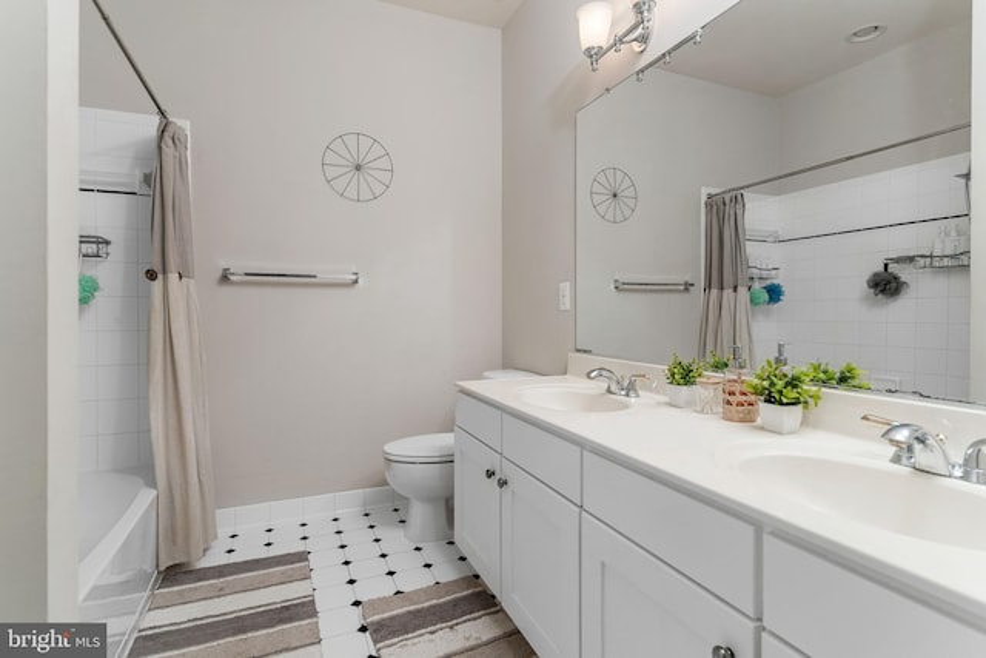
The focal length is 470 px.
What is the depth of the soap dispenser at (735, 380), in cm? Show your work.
Edges: (739, 345), (740, 423)
Physical size ≈ 20.3 cm
Apparent size = √((740 − 739)² + (423 − 345)²) = 78 px
Depth = focal length × physical size / apparent size = 470 × 20.3 / 78 = 122.3 cm
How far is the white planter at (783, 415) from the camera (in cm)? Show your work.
Edges: (758, 417), (803, 417)
Physical size ≈ 10.5 cm
Apparent size = 803 − 758 = 45 px
Depth = focal length × physical size / apparent size = 470 × 10.5 / 45 = 109.7 cm
